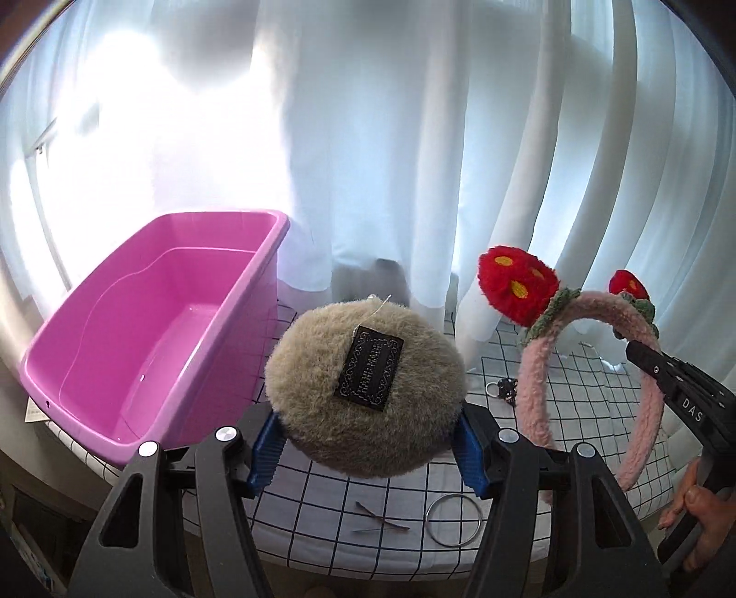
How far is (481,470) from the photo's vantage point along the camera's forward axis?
0.065m

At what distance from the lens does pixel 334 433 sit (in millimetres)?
82

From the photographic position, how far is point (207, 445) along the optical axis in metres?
0.066

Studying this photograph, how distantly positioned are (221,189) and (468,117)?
406 millimetres

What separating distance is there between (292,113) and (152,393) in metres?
0.422

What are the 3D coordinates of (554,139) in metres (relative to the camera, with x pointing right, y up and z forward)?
(0.207, 0.188, 0.222)

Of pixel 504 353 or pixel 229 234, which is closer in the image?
pixel 229 234

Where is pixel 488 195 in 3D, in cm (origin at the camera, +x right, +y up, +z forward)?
(18.2, 17.1, 37.6)

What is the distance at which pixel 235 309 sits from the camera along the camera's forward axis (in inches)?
8.51

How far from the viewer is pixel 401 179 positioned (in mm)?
390

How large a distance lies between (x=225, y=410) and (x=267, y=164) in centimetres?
29.9

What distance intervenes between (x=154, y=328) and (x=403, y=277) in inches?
17.39

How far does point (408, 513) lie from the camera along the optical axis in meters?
0.259

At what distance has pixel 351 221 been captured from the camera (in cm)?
44.5

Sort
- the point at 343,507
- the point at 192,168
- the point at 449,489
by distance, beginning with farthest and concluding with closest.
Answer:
the point at 192,168 > the point at 449,489 > the point at 343,507

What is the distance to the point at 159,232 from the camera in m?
0.352

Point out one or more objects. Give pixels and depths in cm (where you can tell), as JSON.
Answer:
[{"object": "round beige furry pom-pom", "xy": [364, 387], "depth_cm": 8.6}, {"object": "silver ring", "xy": [454, 520]}, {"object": "empty pink tub", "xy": [152, 341], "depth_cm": 36.4}, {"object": "black grid", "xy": [368, 497], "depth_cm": 27.2}]

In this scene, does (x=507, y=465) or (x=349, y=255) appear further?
(x=349, y=255)
